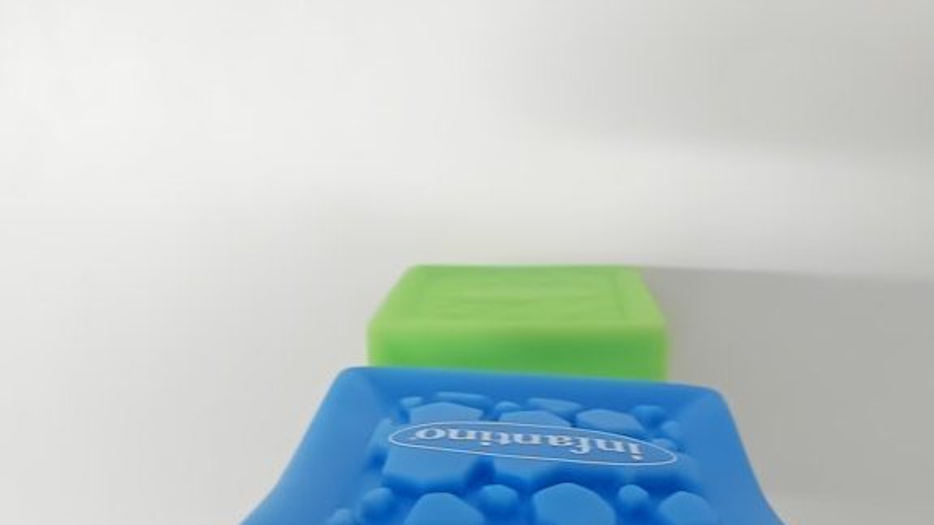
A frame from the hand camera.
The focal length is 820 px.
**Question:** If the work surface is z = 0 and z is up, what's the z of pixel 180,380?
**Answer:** 0.0 cm

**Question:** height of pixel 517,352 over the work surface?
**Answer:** 5.2 cm

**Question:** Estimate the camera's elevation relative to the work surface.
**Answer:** 18.7 cm

